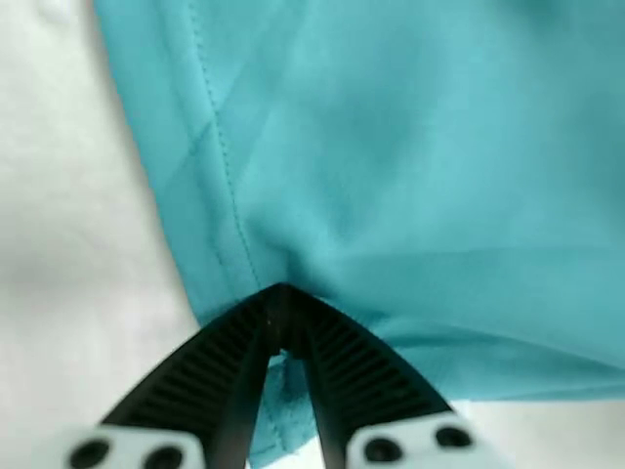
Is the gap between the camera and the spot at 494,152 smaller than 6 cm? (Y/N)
N.

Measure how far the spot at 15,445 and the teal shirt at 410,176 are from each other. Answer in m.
Around 0.148 m, point to point.

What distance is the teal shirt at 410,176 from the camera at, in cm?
Depth: 11.5 cm.

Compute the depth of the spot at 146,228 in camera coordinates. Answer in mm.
Close to 115 mm.

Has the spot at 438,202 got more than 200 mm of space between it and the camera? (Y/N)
N.

